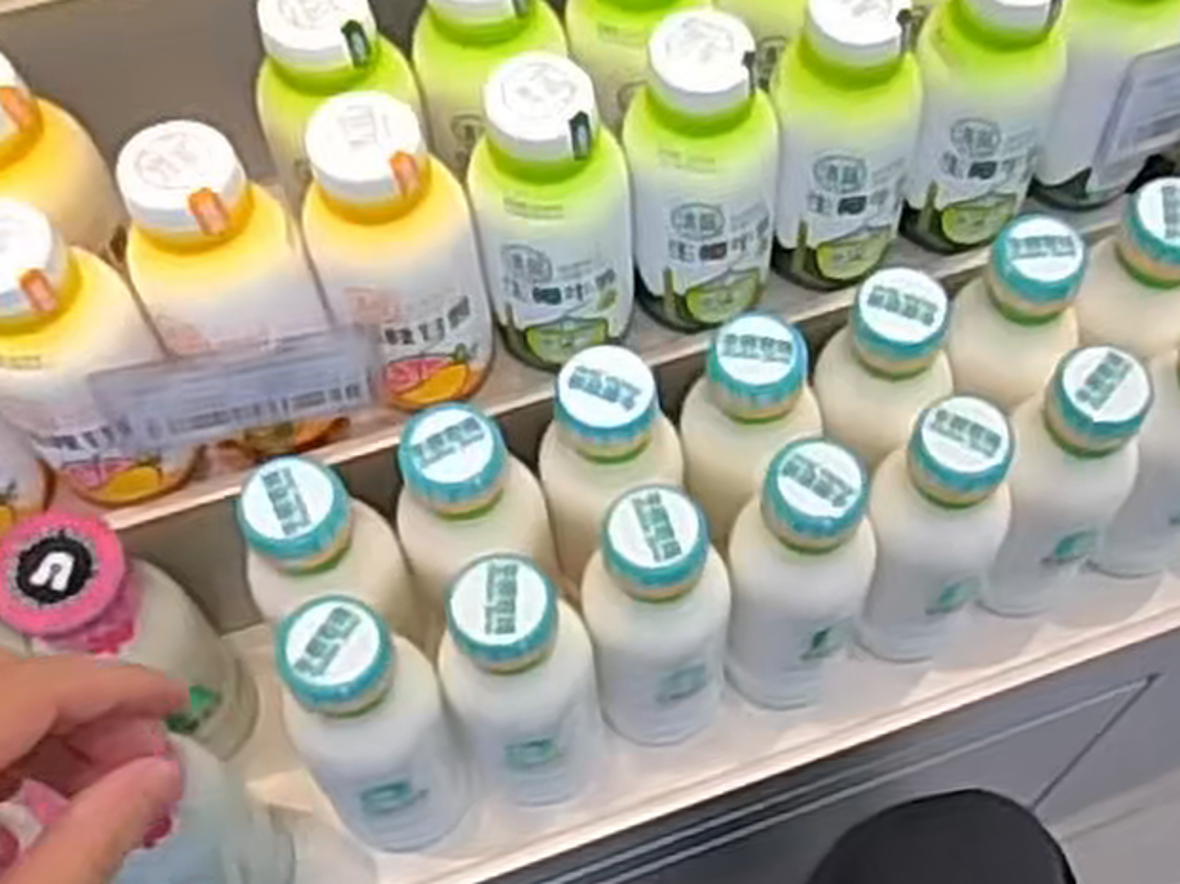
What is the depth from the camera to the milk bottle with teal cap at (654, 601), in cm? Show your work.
Opposite edges: (630, 491), (688, 745)
Actual size across the line of sight ≈ 11.1 cm
Size in the image = √((688 - 630)² + (745 - 491)²) = 261 px
Focal length ≈ 1440 px
Distance from the camera = focal length × actual size / size in the image = 1440 × 11.1 / 261 = 61.2 cm
